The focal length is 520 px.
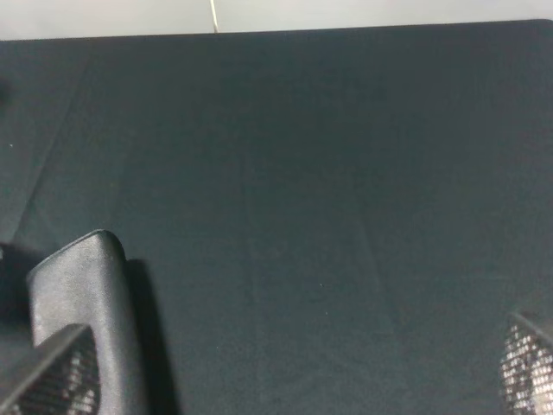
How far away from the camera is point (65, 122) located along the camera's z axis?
0.55 meters

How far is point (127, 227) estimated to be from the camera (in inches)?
18.32

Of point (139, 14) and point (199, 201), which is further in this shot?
point (139, 14)

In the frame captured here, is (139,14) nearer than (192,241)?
No

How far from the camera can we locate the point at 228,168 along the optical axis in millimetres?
503

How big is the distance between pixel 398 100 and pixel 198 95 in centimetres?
21.3

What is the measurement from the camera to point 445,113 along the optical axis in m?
0.53

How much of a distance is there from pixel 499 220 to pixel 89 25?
49.9cm

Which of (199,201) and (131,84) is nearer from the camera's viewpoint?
(199,201)

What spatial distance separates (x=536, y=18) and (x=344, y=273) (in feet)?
1.34

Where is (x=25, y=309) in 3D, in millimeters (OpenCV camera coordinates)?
(-198, 79, 416)

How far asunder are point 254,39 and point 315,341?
0.38 metres

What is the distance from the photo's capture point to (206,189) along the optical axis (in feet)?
1.60

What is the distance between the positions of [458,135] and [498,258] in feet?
0.45

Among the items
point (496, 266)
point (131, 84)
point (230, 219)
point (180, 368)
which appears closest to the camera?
point (180, 368)

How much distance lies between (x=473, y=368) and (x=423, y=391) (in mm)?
39

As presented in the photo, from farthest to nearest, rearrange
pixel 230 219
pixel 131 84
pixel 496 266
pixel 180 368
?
1. pixel 131 84
2. pixel 230 219
3. pixel 496 266
4. pixel 180 368

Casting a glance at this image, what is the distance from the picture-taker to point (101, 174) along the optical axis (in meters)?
0.51

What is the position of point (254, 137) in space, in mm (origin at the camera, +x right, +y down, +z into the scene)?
(-24, -71, 527)

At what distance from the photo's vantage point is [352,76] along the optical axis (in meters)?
0.57

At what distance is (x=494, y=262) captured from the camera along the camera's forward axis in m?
0.42

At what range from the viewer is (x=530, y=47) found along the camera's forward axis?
58.1 centimetres

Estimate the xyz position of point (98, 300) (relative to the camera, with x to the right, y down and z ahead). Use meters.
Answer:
(-0.126, 0.065, 0.373)
